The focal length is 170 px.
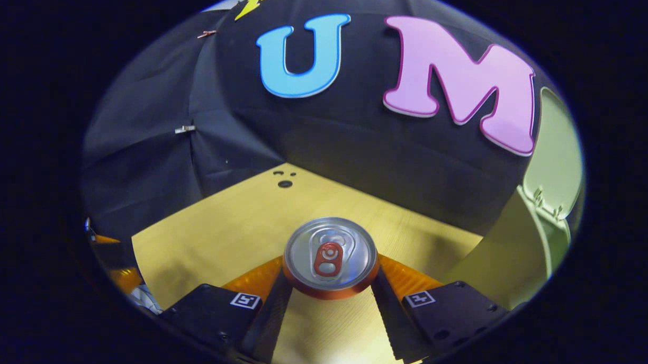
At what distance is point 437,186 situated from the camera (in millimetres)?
372

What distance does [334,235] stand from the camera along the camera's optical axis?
0.092 meters

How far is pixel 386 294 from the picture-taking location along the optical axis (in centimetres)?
7.1

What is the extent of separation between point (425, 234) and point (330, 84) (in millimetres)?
509

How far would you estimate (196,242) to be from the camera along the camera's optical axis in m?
0.314

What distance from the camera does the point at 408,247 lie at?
357 mm

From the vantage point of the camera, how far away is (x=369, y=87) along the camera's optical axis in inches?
12.26

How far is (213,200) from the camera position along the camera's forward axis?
1.635ft

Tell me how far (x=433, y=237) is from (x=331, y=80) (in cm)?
53.3

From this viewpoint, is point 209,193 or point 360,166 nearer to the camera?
point 360,166

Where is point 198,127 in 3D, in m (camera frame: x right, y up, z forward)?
(-0.571, 0.280, 0.584)

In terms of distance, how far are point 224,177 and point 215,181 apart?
0.204 feet

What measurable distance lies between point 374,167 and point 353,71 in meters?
0.298

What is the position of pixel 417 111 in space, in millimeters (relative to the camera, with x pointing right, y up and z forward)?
(191, 165, 287)

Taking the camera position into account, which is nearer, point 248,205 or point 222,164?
point 248,205

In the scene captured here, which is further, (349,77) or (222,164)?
(222,164)

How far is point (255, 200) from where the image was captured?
0.526 metres

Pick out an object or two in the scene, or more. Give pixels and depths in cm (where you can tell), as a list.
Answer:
- pale green garbage bin [498, 264]
- pop can [331, 256]: 8.4 cm
- black cloth wall [334, 142]: 48.6 cm
- wooden desktop [228, 221]: 41.8 cm
